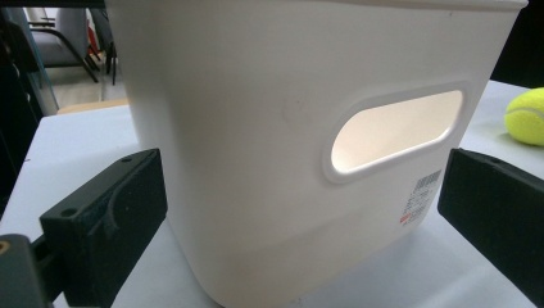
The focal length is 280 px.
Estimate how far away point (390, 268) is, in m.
0.184
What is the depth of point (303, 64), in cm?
8.8
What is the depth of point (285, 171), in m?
0.107
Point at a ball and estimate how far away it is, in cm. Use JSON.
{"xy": [527, 116], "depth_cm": 32.1}
